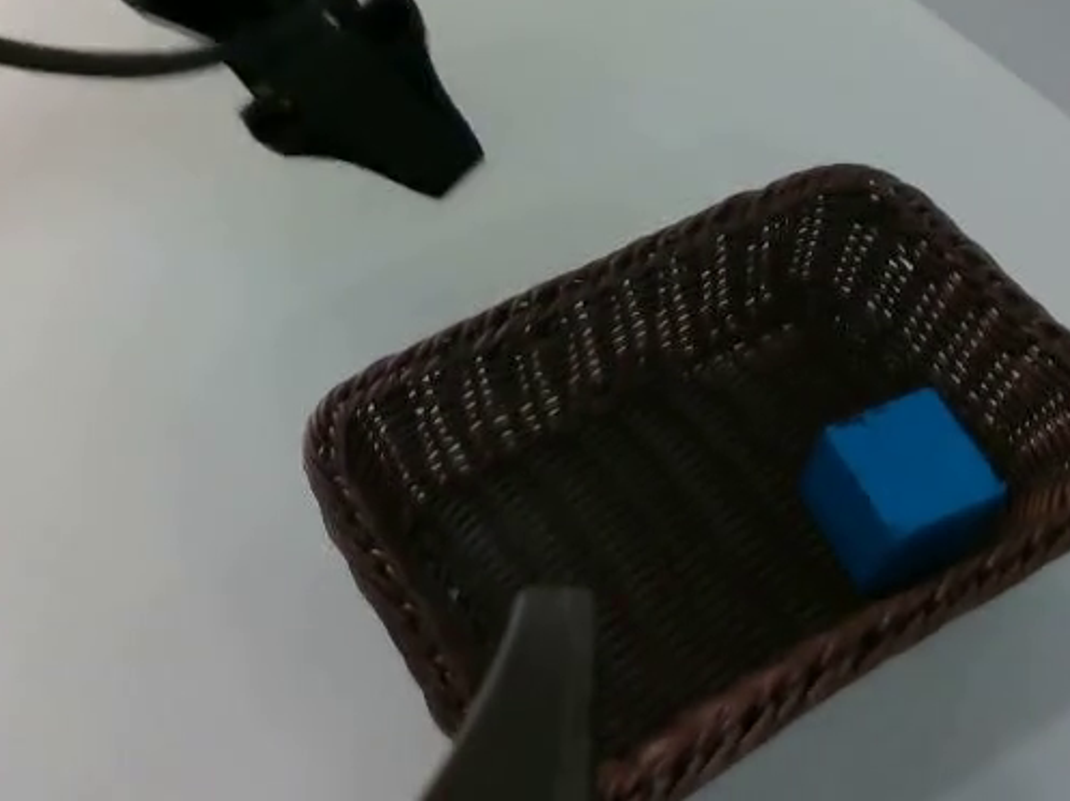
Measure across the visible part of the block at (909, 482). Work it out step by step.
Actual size: about 6.8 cm
Edges: (826, 530), (977, 444)
Size in the image = sqrt((977 - 826)^2 + (530 - 444)^2) = 174 px
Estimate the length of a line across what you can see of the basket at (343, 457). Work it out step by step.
Actual size: about 19.3 cm
Edges: (595, 262), (860, 677)
Size in the image = sqrt((860 - 595)^2 + (677 - 262)^2) = 492 px
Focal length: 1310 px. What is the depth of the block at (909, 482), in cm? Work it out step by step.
Distance = focal length * actual size / size in the image = 1310 * 6.8 / 174 = 51.2 cm
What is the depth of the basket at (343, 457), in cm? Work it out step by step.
Distance = focal length * actual size / size in the image = 1310 * 19.3 / 492 = 51.4 cm
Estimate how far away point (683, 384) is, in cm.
58.3
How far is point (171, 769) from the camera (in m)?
0.48
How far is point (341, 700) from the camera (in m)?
0.50
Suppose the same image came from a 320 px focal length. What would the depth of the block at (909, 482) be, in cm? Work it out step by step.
Distance = focal length * actual size / size in the image = 320 * 6.8 / 174 = 12.5 cm
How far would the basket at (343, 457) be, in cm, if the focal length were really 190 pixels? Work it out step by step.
Distance = focal length * actual size / size in the image = 190 * 19.3 / 492 = 7.5 cm
